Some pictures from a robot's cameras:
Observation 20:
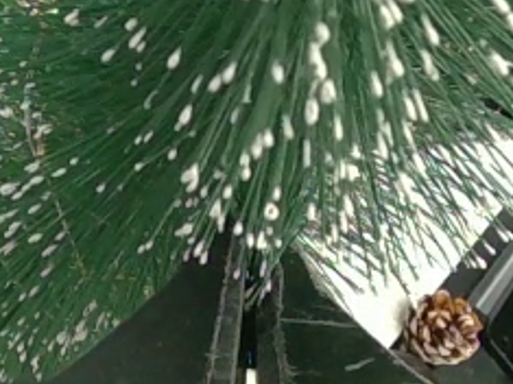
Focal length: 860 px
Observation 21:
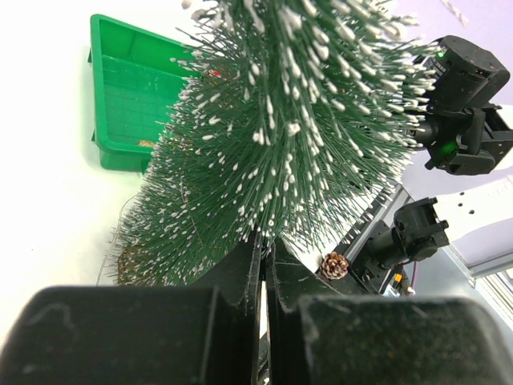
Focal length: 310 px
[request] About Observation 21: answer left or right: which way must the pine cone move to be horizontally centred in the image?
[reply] left
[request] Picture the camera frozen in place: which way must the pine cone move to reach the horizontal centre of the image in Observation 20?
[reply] left
